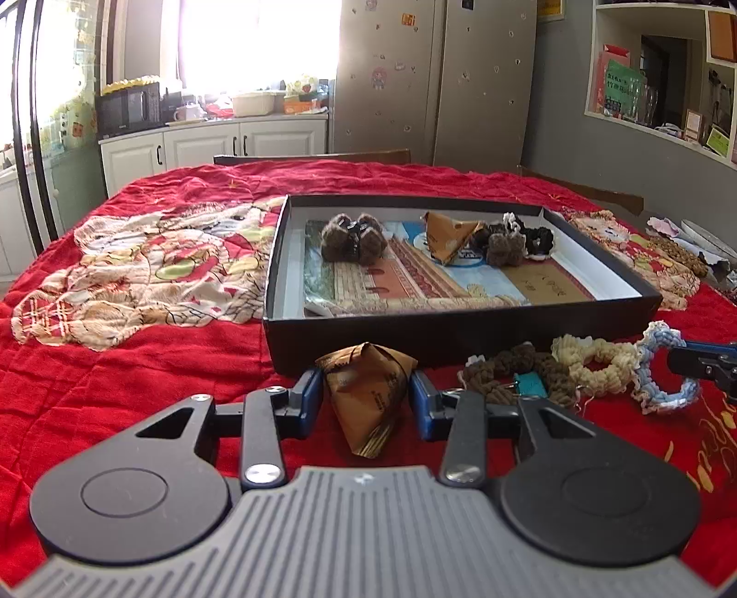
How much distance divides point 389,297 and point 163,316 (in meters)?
0.172

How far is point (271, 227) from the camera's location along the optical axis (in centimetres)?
36.2

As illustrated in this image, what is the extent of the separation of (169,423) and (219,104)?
211.8 centimetres

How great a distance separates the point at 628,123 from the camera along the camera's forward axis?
2.821 feet

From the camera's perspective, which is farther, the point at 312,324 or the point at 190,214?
the point at 190,214

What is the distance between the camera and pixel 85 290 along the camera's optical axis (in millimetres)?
242

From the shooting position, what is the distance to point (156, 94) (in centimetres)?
136.7

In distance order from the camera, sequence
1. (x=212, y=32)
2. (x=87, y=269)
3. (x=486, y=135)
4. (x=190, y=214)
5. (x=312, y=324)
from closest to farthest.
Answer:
(x=312, y=324)
(x=87, y=269)
(x=190, y=214)
(x=486, y=135)
(x=212, y=32)

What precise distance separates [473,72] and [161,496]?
164.3cm

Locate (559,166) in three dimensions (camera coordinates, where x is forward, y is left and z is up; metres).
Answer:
(1.302, -0.881, 0.574)

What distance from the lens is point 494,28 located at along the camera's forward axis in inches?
43.94

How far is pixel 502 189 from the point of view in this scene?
0.581 metres

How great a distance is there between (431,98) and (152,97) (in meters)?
1.457

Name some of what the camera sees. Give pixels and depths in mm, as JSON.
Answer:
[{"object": "red cloth", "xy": [138, 368], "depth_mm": 179}, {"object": "black box", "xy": [461, 331], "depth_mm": 190}, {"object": "brown packet", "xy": [369, 396], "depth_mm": 134}]

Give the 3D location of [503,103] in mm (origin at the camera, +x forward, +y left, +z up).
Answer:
(1325, -639, 879)

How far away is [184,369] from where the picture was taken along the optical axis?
0.611 ft

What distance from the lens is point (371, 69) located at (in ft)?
3.926

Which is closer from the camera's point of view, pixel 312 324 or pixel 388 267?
pixel 312 324
